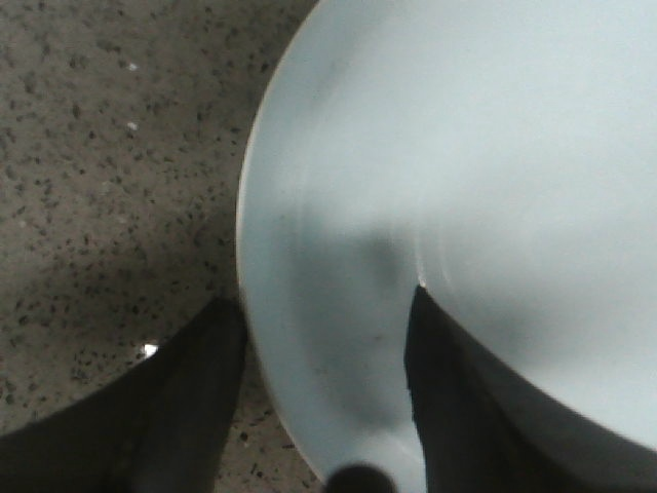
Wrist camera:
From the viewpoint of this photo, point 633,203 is 15 cm away.
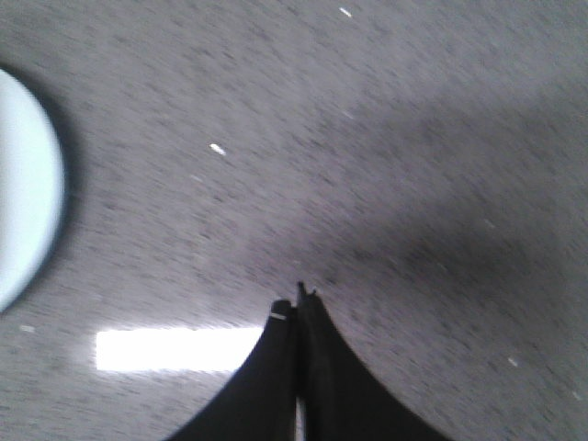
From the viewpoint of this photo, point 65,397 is 28 cm away.
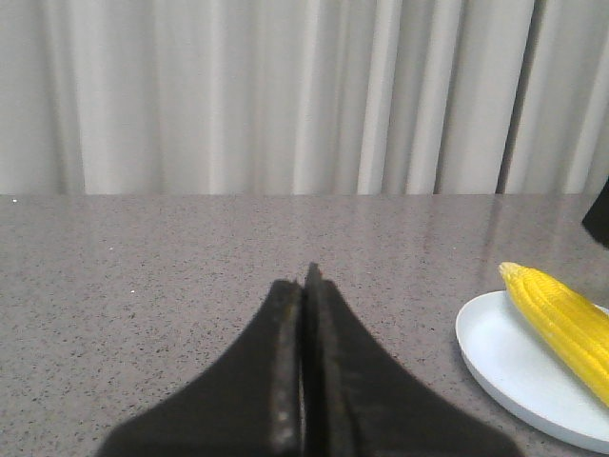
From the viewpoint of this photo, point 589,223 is 34 cm away.
